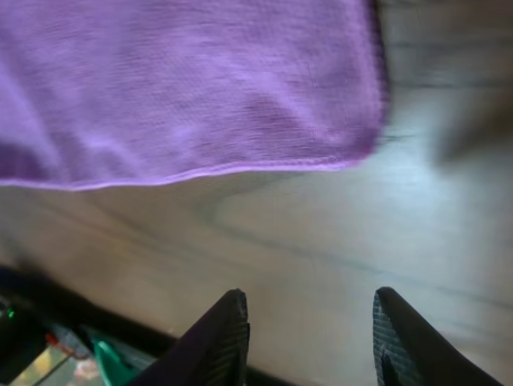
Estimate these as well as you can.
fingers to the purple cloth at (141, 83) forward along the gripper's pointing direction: 2.6 in
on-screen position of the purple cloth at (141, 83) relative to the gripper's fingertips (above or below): above
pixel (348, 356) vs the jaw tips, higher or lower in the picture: lower
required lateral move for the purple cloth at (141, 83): left
